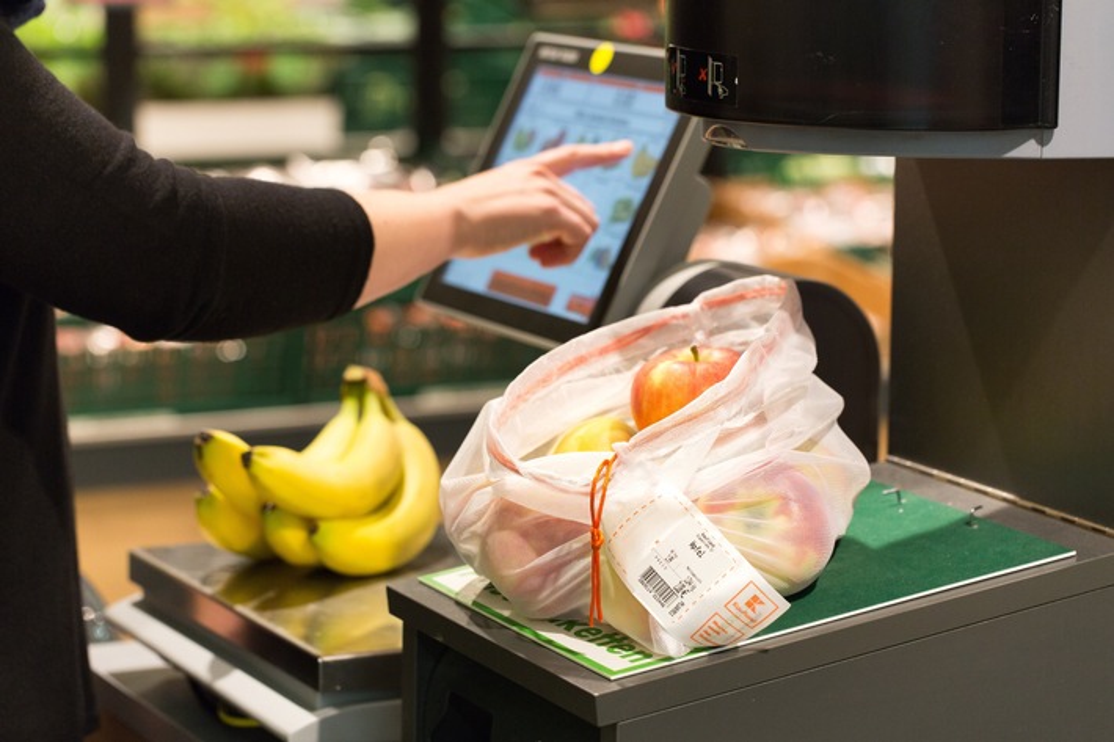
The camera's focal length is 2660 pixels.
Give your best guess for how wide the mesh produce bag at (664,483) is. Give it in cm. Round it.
26 cm
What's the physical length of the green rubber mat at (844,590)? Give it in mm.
433 mm
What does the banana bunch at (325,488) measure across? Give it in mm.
191 mm
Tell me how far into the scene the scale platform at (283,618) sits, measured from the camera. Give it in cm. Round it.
198 cm
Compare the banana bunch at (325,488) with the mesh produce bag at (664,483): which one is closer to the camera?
The mesh produce bag
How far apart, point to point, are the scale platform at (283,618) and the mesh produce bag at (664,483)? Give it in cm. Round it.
43 cm
